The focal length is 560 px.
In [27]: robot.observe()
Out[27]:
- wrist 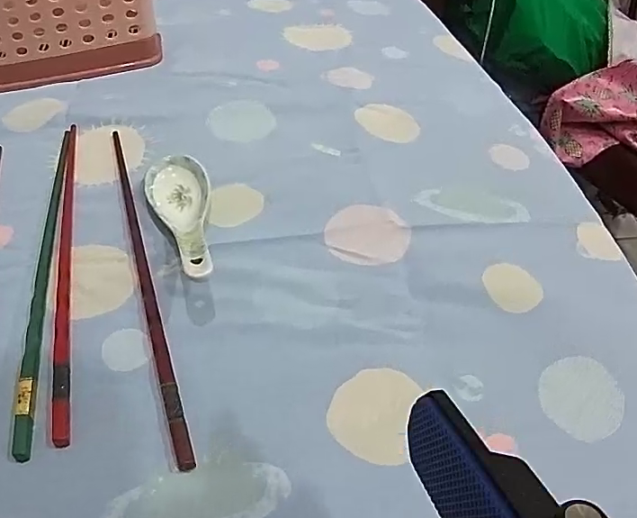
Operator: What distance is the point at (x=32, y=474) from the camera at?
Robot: About 19.7 centimeters.
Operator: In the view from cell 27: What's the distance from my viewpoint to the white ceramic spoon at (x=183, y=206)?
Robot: About 31.1 centimeters.
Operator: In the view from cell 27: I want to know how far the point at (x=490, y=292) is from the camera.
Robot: About 28.9 centimeters.
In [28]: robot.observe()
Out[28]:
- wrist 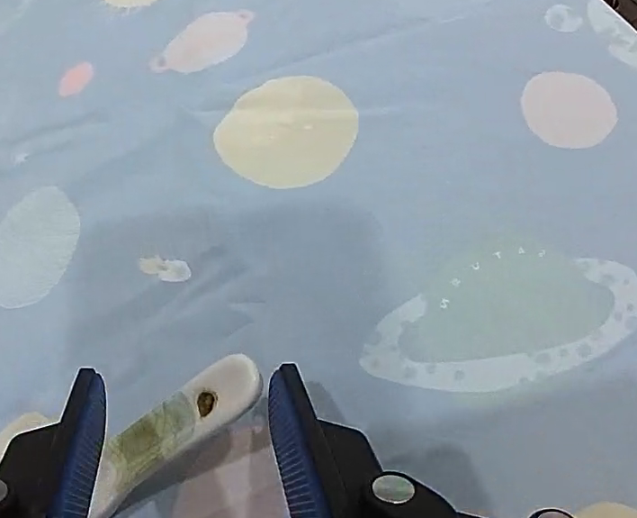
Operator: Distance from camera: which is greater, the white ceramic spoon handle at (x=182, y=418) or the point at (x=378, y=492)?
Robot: The white ceramic spoon handle at (x=182, y=418).
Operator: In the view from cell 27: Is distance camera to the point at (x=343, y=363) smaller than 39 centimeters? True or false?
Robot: True.
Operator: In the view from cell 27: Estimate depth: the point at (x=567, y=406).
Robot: About 24.6 centimeters.
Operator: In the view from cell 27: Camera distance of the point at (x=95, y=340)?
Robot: About 24.7 centimeters.
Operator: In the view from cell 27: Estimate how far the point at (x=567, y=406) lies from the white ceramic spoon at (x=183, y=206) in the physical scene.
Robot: About 23.3 centimeters.
